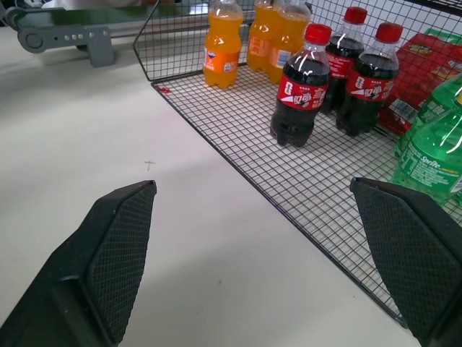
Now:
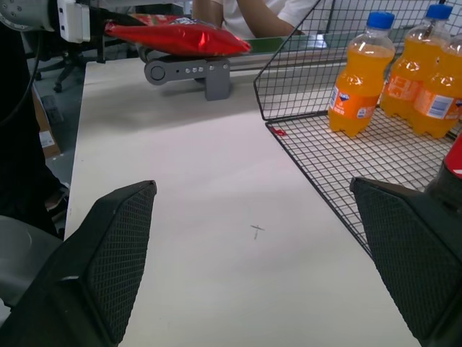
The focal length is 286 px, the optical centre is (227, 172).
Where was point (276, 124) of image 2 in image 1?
[160, 84]
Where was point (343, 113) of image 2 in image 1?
[213, 69]
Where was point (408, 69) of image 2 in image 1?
[261, 30]
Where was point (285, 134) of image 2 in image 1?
[169, 91]
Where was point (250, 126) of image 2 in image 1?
[138, 87]
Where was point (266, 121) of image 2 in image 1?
[151, 82]
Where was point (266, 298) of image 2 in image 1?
[161, 208]
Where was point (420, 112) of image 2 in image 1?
[272, 65]
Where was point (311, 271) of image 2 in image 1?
[194, 185]
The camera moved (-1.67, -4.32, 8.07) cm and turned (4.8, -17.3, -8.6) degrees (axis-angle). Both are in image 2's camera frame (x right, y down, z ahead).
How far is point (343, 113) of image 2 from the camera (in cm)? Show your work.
In image 1: (213, 69)
Lens distortion: small
With the camera's turn undone = (213, 69) rotated by (-4.8, 17.3, 8.6) degrees = (314, 98)
Parallax in x = 314 − 343 = -29 px
Pixels from centre = 314 − 227 = 87 px
Depth = (focal length × move right − pixels from centre × move ahead) ÷ parallax = (286 × (-1.67) − 87 × 8.07) ÷ (-29) = (-477.62 − 702.09) ÷ (-29) = -1179.71 ÷ (-29) = 40.7 cm
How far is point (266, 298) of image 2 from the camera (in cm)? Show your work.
In image 1: (161, 208)
Lens distortion: small
With the camera's turn undone = (161, 208) rotated by (-4.8, 17.3, 8.6) degrees = (242, 228)
Parallax in y = 228 − 298 = -70 px
Pixels from centre = 228 − 172 = 56 px
Depth = (focal length × move down − pixels from centre × move ahead) ÷ parallax = (286 × (-4.32) − 56 × 8.07) ÷ (-70) = (-1235.52 − 451.92) ÷ (-70) = -1687.44 ÷ (-70) = 24.1 cm
